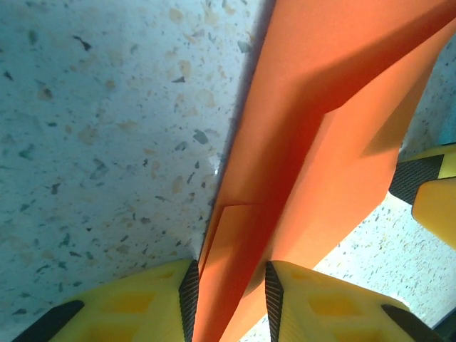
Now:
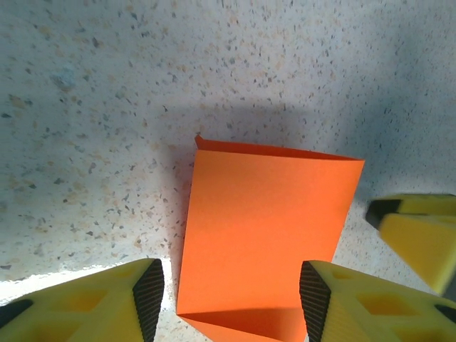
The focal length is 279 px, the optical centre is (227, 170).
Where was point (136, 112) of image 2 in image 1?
[10, 71]
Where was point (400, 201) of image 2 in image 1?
moved
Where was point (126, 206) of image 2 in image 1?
[73, 253]
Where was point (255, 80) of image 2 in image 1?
out of view
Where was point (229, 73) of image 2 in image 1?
out of view
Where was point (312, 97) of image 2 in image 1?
out of view
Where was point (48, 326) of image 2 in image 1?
on the gripper
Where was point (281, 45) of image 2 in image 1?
out of view
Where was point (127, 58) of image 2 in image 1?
out of view
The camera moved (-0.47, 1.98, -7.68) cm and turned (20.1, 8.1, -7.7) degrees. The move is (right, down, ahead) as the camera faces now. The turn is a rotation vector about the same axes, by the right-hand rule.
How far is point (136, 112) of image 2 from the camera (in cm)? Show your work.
In image 1: (10, 71)
Lens distortion: small
Corrected for the turn = (10, 71) rotated by (-20.1, -8.1, 7.7) degrees = (-29, 136)
Parallax in x = -29 - 136 = -165 px
Pixels from centre = -29 - 227 = -256 px
Depth = (focal length * move right - pixels from centre * move ahead) / parallax = (279 * (-0.47) - (-256) * (-7.68)) / (-165) = (-131.13 - 1966.08) / (-165) = -2097.21 / (-165) = 12.7 cm
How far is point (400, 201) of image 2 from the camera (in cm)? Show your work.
In image 1: it moved, so can't triangulate
Depth by eye: about 18.9 cm
